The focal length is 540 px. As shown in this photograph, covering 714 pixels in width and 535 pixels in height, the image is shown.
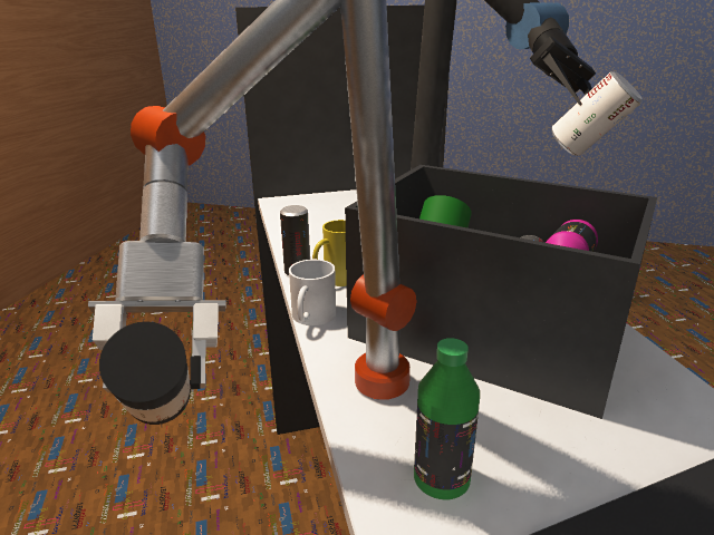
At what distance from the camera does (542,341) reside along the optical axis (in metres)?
0.69

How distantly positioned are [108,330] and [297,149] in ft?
3.41

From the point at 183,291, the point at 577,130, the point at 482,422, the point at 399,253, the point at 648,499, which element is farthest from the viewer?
the point at 577,130

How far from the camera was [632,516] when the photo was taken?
1.789 ft

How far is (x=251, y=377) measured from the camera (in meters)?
2.15

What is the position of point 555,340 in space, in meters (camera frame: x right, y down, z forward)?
(0.250, 0.092, 0.681)

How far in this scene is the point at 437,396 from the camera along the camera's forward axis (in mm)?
531

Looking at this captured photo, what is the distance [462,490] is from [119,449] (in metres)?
1.57

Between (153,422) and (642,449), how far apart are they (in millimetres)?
551

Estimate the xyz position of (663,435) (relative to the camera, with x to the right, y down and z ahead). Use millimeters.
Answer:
(376, 206, 664)

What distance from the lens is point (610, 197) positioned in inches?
32.19

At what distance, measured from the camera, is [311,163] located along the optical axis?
1485 millimetres

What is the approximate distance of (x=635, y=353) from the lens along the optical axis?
0.82 m

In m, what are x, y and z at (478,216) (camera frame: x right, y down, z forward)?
(0.210, -0.088, 0.939)

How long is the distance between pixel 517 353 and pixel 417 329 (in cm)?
14.4

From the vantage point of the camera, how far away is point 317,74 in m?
1.39

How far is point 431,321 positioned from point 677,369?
0.37 metres

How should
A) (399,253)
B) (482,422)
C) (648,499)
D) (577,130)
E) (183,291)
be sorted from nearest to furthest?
(183,291), (648,499), (482,422), (399,253), (577,130)

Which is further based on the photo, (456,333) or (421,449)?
(456,333)

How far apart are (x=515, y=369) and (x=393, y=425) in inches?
7.25

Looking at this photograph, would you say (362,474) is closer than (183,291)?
No

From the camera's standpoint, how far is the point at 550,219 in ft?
2.88
